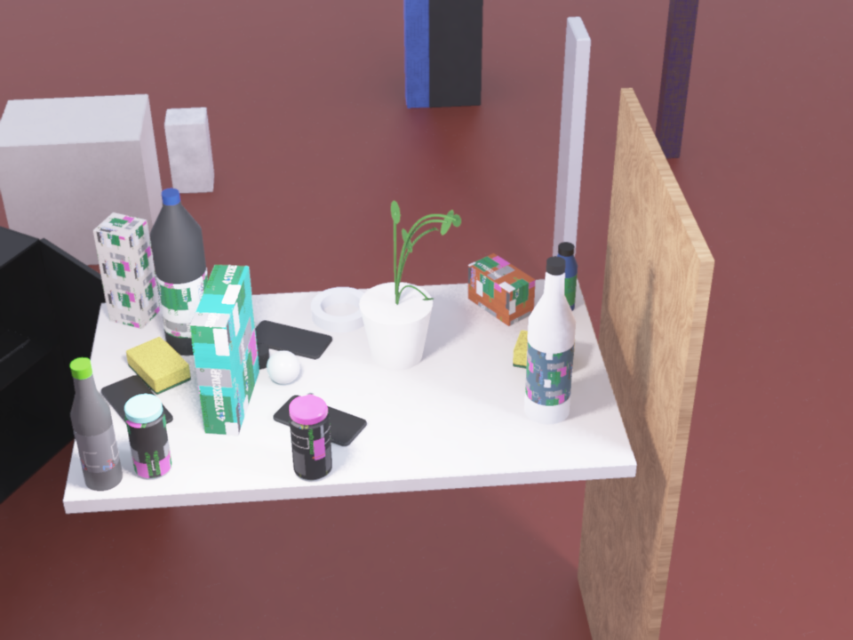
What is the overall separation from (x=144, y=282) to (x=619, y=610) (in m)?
1.117

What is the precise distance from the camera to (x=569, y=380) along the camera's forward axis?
216.2cm

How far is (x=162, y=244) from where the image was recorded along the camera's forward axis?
7.284ft

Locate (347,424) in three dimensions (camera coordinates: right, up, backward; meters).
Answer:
(-0.131, -0.173, -2.189)

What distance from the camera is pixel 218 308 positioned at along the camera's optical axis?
2.087 m

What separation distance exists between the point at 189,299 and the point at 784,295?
2.253 metres

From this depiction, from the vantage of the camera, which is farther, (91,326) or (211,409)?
(91,326)

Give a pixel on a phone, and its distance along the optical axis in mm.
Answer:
(292, 340), 2377 mm

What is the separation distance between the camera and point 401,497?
3282 mm

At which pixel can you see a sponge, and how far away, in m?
[158,365], 2.275 m

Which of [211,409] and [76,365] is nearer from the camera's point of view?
[76,365]

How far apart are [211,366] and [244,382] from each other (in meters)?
0.116

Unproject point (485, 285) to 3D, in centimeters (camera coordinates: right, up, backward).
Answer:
(10.9, 6.3, -242.8)

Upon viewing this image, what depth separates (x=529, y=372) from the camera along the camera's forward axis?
2160 millimetres

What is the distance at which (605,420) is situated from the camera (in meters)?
2.205

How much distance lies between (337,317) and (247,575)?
0.934 m

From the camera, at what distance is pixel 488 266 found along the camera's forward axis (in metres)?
2.442

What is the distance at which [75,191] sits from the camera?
3969 mm
